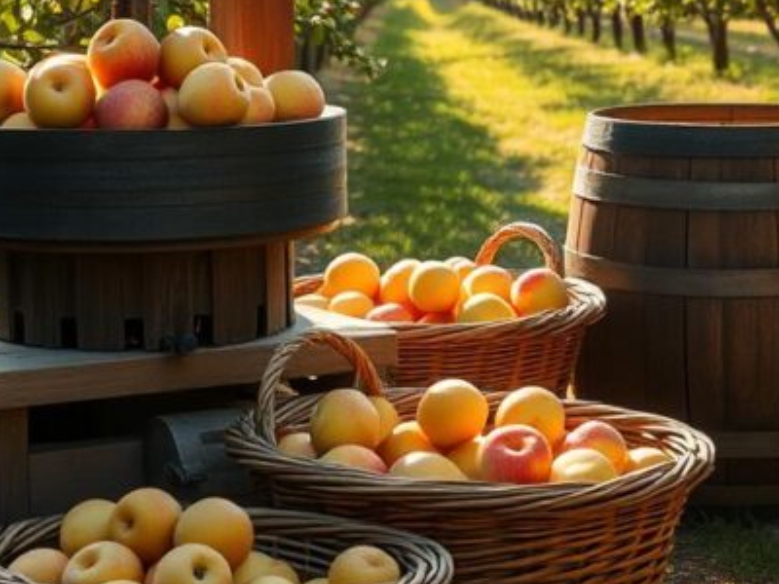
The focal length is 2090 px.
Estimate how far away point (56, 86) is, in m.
4.281
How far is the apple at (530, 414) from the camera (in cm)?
435.2
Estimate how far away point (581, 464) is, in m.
4.105
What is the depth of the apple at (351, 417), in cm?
420.7
